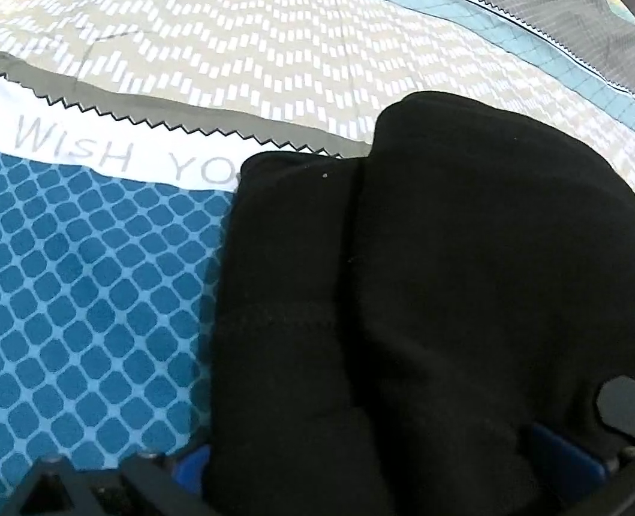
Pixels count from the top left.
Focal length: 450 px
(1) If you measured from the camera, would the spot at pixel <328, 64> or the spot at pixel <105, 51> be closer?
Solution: Pretty sure it's the spot at pixel <105, 51>.
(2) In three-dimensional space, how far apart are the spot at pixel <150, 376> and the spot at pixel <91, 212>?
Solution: Looks like 72 millimeters.
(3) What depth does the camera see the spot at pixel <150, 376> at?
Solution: Roughly 138 millimeters.
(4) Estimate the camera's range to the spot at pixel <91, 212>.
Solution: Maybe 163 millimeters.
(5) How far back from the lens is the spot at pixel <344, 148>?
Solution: 236 millimeters.
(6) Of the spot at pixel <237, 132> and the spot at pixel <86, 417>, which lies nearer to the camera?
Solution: The closer one is the spot at pixel <86, 417>.
